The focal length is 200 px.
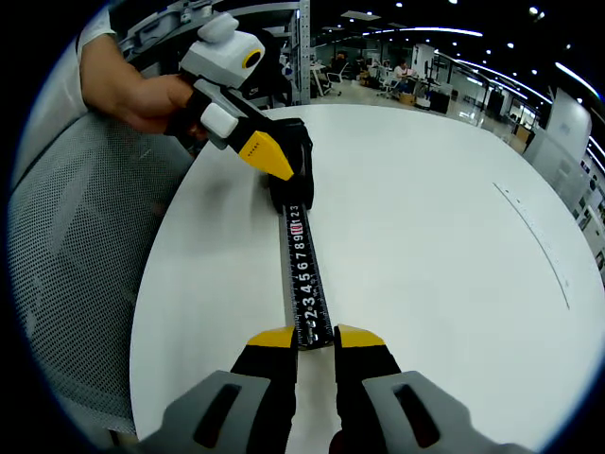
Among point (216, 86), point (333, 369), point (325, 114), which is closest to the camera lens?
point (333, 369)

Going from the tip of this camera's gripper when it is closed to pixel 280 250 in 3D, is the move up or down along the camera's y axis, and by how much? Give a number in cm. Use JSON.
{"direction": "up", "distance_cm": 4.5}

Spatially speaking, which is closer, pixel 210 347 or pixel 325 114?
pixel 210 347

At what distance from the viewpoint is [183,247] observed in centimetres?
18.7

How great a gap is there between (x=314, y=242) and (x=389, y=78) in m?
5.25

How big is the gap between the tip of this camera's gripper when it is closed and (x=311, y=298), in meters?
0.02

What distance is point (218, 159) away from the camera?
31.1cm

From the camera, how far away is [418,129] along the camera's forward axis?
42.1 cm

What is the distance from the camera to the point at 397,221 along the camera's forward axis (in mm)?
206

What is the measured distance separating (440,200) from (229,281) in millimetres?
271

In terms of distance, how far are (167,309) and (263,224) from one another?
0.13 meters

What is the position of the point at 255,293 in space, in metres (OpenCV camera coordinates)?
(-0.045, 0.051, 0.156)

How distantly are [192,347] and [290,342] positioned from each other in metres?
0.10

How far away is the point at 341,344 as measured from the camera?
85mm

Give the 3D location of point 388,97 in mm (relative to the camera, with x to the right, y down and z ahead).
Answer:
(1777, -3084, 3602)

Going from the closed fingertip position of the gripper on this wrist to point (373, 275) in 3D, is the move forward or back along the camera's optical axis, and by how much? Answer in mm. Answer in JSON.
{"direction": "forward", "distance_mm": 40}

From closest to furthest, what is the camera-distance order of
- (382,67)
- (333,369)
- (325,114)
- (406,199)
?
(333,369) < (406,199) < (325,114) < (382,67)

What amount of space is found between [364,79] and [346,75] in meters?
0.50

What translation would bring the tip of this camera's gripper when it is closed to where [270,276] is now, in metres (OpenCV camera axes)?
(-0.038, -0.024, 0.041)

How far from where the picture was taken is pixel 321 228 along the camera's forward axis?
0.659 feet

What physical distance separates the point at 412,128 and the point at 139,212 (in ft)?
1.95

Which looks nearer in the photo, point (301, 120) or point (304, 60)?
point (301, 120)

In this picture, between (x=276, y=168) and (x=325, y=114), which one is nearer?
(x=276, y=168)

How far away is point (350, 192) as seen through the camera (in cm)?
23.8

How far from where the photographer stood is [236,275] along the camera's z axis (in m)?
0.17

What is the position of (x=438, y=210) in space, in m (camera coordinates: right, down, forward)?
(0.163, -0.028, 0.218)

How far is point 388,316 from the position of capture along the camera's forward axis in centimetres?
14.0
